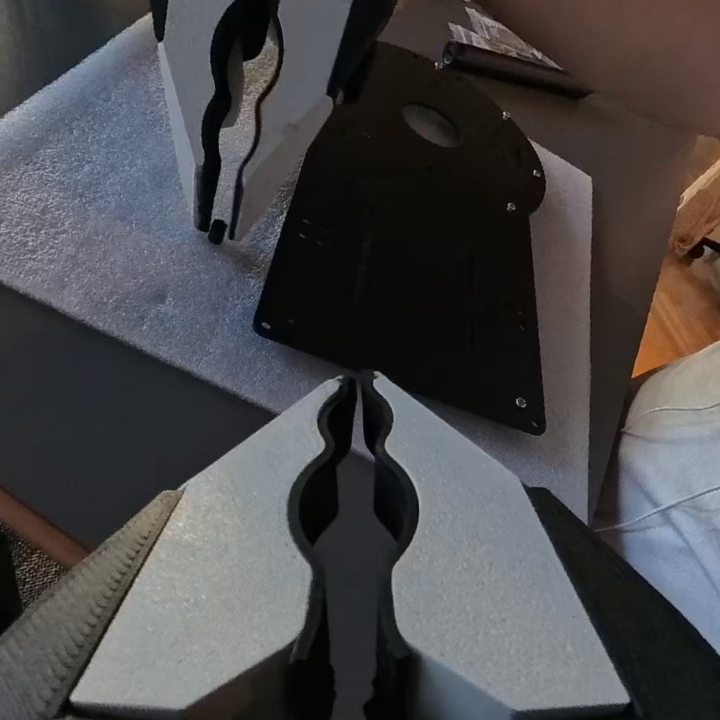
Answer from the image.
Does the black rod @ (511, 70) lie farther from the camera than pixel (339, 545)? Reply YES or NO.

YES

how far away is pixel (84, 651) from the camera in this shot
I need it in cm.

6.7cm

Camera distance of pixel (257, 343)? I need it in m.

0.228m

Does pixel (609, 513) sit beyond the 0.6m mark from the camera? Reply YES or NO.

NO

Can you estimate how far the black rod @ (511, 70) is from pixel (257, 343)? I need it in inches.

14.4in

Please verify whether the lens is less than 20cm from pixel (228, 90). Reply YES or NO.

NO

